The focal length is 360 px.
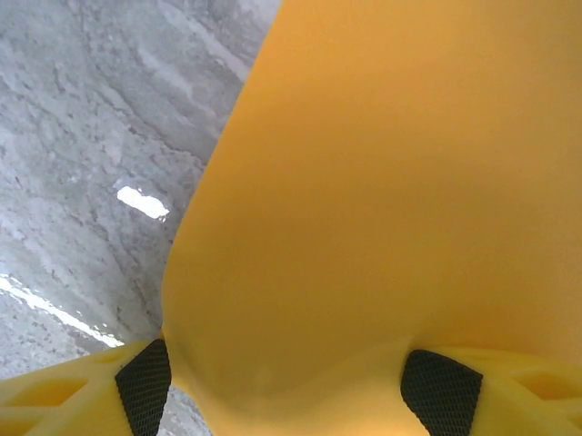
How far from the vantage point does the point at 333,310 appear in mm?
78

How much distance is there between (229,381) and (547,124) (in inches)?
3.39

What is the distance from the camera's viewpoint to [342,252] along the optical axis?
0.241 ft

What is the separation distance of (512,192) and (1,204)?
0.10 meters

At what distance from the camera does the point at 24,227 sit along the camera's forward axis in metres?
0.08

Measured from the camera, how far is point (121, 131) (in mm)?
69

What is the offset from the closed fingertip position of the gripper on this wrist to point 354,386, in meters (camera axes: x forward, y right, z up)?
(-0.009, 0.014, -0.005)

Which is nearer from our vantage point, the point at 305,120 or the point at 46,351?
the point at 305,120

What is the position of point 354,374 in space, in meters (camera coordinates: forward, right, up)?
(0.083, 0.015, -0.037)

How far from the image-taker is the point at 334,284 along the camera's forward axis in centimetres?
7.6

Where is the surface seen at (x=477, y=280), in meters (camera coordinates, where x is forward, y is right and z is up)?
(0.074, 0.039, -0.013)

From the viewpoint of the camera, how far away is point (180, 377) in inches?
3.43

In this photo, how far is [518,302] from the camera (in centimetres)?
7.5

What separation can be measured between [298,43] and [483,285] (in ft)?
0.20

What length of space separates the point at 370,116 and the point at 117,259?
61 mm

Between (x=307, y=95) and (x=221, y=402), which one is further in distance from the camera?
(x=221, y=402)

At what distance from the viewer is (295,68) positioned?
0.206ft

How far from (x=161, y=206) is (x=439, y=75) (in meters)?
0.06

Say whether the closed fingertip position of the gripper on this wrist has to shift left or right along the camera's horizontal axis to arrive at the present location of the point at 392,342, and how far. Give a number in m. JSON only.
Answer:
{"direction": "right", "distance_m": 0.022}

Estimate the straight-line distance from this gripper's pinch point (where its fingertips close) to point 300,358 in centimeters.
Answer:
1.1

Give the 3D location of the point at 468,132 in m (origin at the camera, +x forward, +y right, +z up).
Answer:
(0.064, 0.032, 0.016)

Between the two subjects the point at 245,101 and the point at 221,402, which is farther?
the point at 221,402

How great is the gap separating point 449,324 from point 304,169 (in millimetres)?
47

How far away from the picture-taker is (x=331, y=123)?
6.5 centimetres
